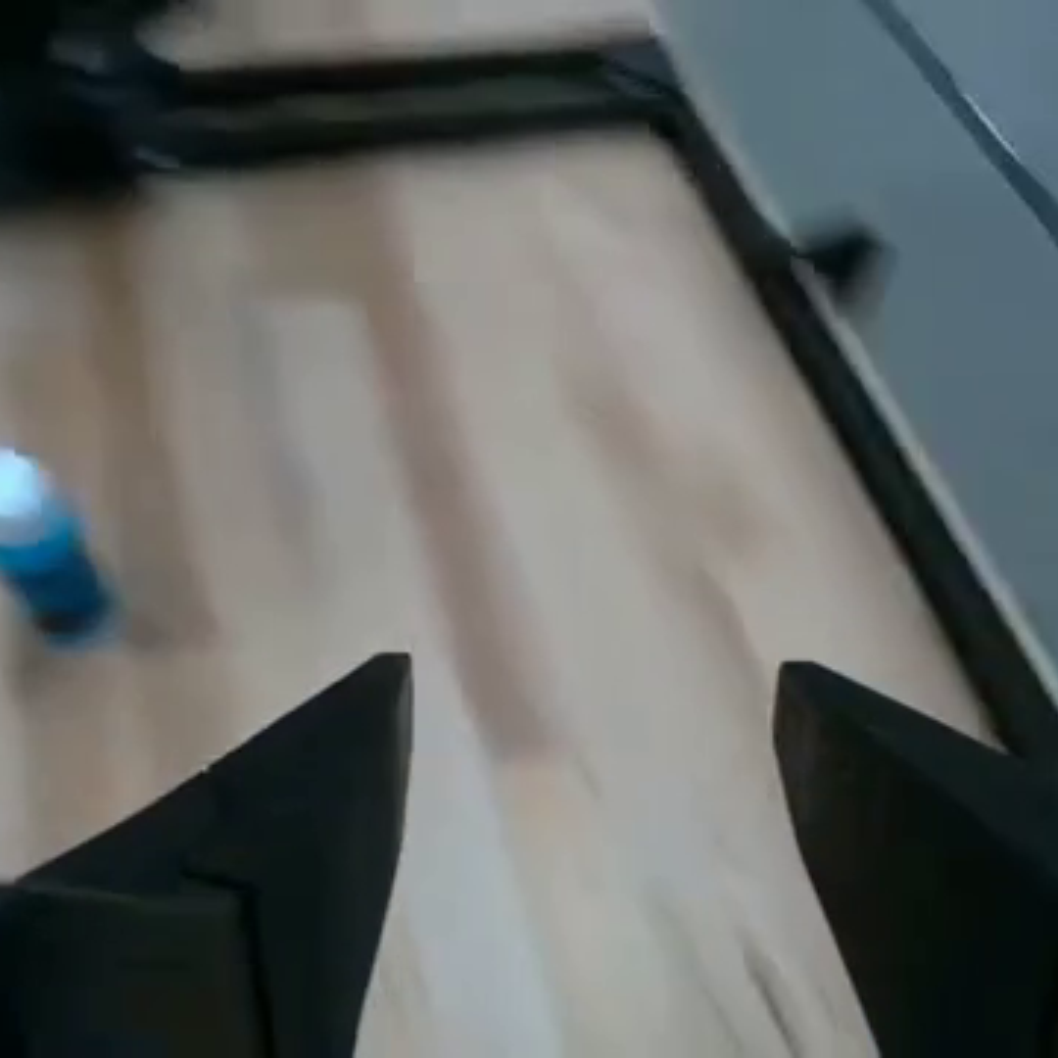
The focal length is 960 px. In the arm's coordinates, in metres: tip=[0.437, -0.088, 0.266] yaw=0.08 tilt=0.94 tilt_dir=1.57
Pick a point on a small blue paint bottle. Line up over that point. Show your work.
Small blue paint bottle: at (16, 512)
Spot straight below the gripper: (447, 1003)
Error right in the picture ≈ -0.154 m
Error up in the picture ≈ 0.130 m
Picture right, in the arm's axes = (cos(yaw), sin(yaw)) = (cos(0.08), sin(0.08)) = (0.997, 0.080)
Picture up, in the arm's axes = (-sin(yaw), cos(yaw)) = (-0.080, 0.997)
Move = error right * picture right + error up * picture up = -0.154 * (0.997, 0.080) + 0.130 * (-0.080, 0.997) = (-0.164, 0.117) m
New position = tip + move = (0.437, -0.088) + (-0.164, 0.117) = (0.273, 0.029) m
Length of the move = sqrt((-0.164)^2 + 0.117^2) = 0.201 m
Lined up before the move (within 0.02 m)? 0.201 >= 0.02, so no
